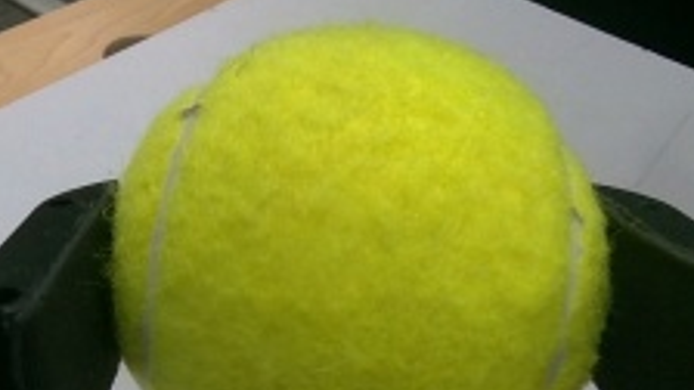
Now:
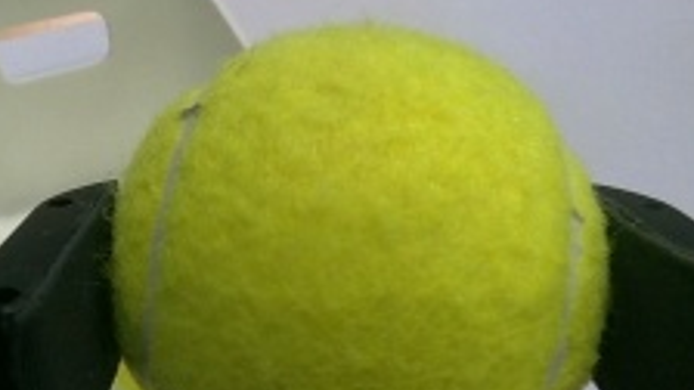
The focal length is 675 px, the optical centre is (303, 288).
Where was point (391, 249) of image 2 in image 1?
moved
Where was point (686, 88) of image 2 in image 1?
hidden
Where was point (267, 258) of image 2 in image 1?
moved
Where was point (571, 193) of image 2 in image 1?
on the gripper
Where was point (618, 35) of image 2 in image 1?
hidden
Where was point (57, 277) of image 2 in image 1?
on the gripper
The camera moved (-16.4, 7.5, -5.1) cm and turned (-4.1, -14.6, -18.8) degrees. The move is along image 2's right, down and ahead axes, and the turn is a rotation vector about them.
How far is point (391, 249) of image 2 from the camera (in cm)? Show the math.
In image 1: it moved, so can't triangulate
Depth ≈ 5.9 cm
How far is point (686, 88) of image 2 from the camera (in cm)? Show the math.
In image 1: hidden, so can't triangulate
Depth ≈ 36.4 cm
